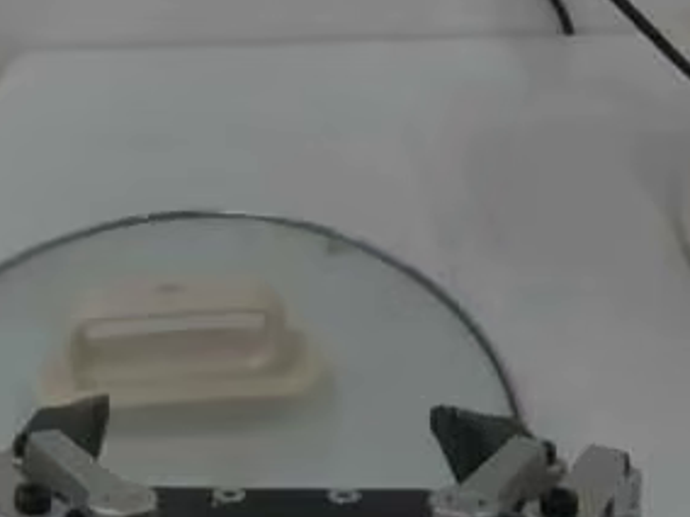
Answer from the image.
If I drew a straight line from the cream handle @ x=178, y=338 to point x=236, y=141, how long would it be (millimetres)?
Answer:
Just about 242 millimetres.
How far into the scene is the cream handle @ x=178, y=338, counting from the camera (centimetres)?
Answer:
That's 29.9 centimetres.
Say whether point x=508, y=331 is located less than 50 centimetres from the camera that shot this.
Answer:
Yes.
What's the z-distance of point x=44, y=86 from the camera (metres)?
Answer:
I'd say 0.569 metres.
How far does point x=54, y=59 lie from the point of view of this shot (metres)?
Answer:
Depth: 0.602 metres.
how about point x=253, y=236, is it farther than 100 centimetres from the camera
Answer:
No.
